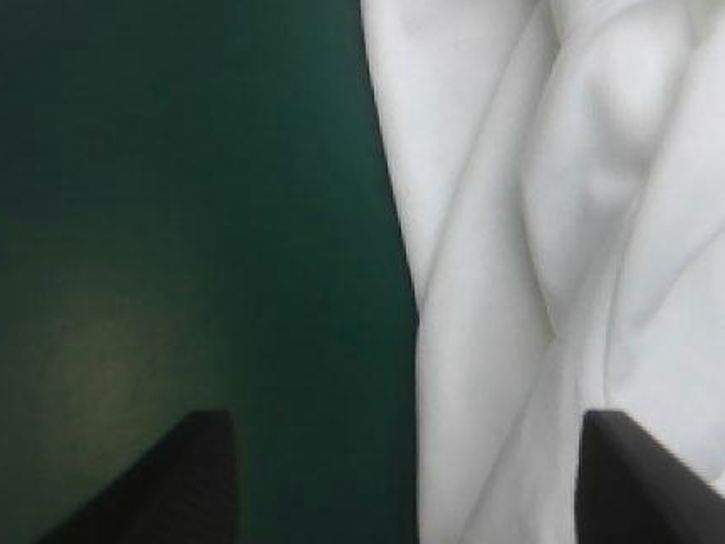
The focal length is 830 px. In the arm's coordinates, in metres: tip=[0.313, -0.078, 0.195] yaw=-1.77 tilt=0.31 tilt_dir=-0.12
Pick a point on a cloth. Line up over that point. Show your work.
Cloth: at (663, 106)
Spot straight below the gripper: (420, 338)
Gap right in the picture ≈ 0.063 m
Gap up in the picture ≈ 0.061 m
Picture right, in the arm's axes = (cos(yaw), sin(yaw)) = (cos(-1.77), sin(-1.77)) = (-0.198, -0.980)
Picture up, in the arm's axes = (-sin(yaw), cos(yaw)) = (0.980, -0.198)
Move = gap right * picture right + gap up * picture up = 0.063 * (-0.198, -0.980) + 0.061 * (0.980, -0.198) = (0.047, -0.074) m
New position = tip + move = (0.313, -0.078) + (0.047, -0.074) = (0.360, -0.152) m
Length of the move = sqrt(0.047^2 + (-0.074)^2) = 0.088 m
Lined up already (within 0.02 m)? 0.088 >= 0.02, so no
